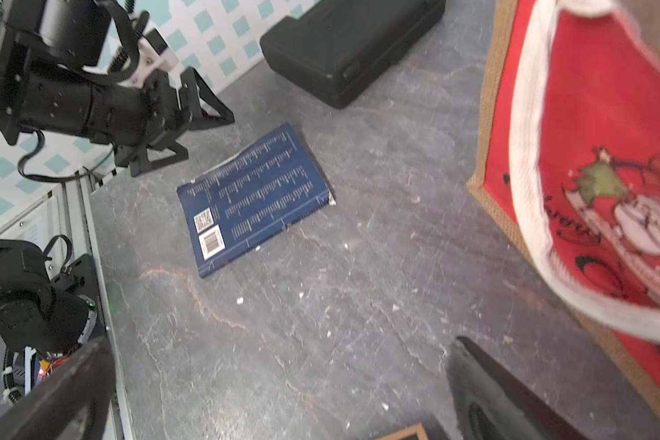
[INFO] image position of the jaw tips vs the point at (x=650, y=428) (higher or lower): higher
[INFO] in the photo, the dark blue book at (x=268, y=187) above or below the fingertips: above
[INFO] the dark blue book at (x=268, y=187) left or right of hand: left
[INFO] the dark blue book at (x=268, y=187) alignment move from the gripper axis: left: 2.2 centimetres, then down: 13.0 centimetres
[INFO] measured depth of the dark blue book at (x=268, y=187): 44.8 centimetres
